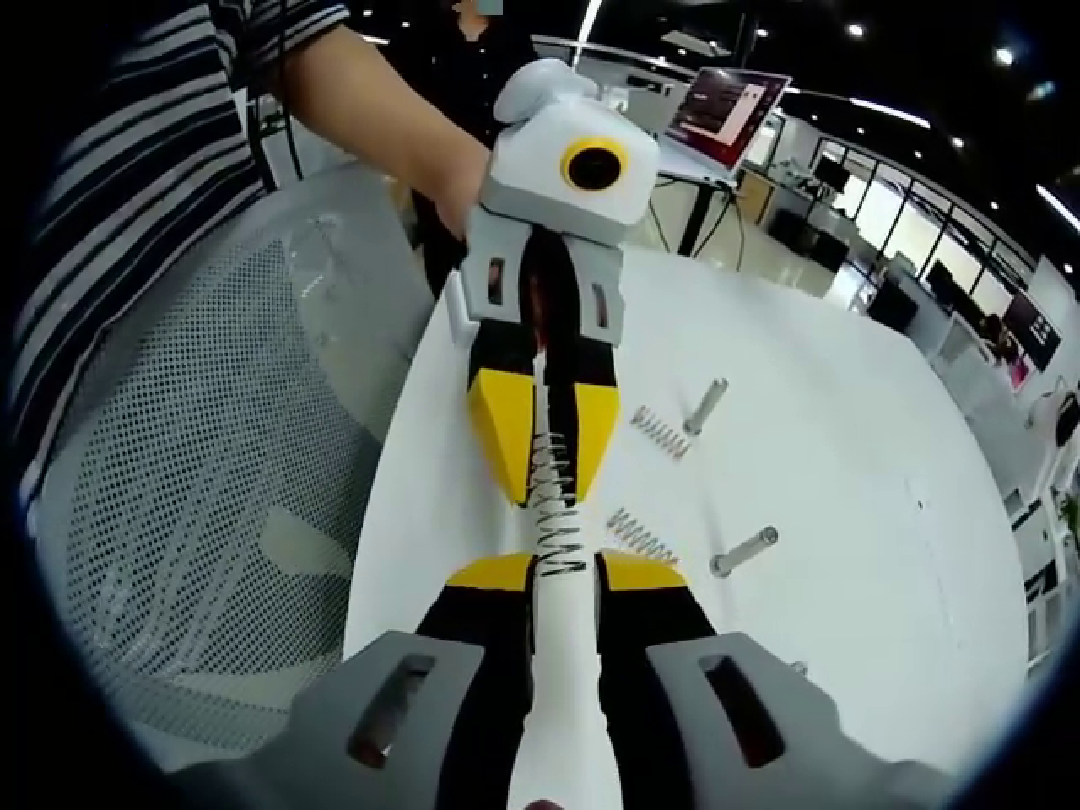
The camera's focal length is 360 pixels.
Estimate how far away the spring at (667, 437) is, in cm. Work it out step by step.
True size ≈ 5.1 cm
Opposite edges: (637, 413), (686, 452)
Size in the image = √((686 − 637)² + (452 − 413)²) = 63 px
Depth = focal length × true size ÷ size in the image = 360 × 5.1 ÷ 63 = 29.1 cm
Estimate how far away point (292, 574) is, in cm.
15.9
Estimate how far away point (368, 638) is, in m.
0.143
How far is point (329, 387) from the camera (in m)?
0.225
